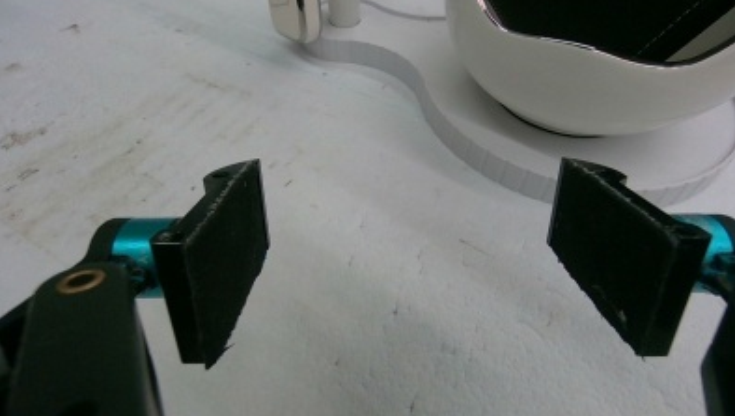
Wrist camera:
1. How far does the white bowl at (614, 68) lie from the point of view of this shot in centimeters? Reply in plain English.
Roughly 13.2cm from the viewpoint.
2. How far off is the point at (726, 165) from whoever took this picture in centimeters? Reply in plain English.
About 18.3cm.
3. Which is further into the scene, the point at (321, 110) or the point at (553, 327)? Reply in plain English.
It would be the point at (321, 110).
